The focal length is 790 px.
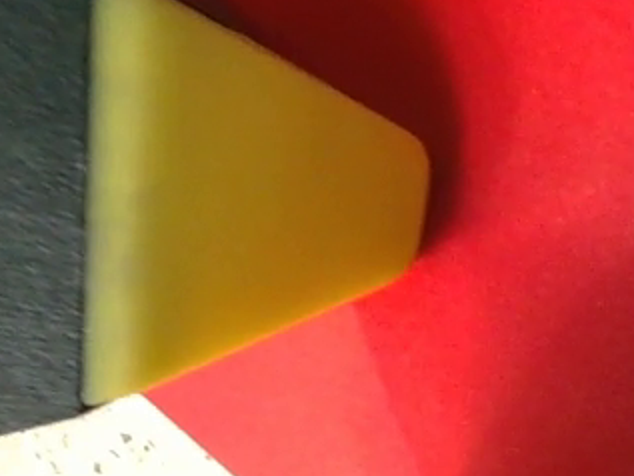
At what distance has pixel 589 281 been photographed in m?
0.080

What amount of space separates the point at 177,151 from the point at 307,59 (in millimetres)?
42

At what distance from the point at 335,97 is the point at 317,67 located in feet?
0.094

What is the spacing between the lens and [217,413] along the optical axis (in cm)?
13.1

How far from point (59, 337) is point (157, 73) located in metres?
0.023

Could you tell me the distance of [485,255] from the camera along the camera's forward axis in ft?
0.289

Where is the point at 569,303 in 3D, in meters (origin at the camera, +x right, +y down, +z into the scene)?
(0.027, 0.007, 0.082)

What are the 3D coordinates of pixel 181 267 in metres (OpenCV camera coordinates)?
(-0.011, 0.003, 0.067)

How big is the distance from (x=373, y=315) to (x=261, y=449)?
0.037 metres

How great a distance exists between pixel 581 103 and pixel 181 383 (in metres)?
0.086

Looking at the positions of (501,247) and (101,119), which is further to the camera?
(501,247)

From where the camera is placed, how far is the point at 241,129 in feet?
0.225

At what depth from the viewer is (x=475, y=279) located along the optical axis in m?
0.089

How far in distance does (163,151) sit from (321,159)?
1.6 centimetres

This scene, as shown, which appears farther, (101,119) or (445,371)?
(445,371)

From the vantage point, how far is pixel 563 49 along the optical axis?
78mm

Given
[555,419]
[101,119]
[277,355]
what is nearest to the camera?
[101,119]

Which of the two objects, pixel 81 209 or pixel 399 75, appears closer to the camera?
pixel 81 209

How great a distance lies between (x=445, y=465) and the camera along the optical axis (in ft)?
0.321

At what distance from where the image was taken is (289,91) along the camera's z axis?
0.071 meters

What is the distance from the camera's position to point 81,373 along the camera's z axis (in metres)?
0.067

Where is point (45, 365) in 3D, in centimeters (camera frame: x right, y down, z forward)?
(-2.3, 1.1, 6.6)

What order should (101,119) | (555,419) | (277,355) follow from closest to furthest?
(101,119), (555,419), (277,355)
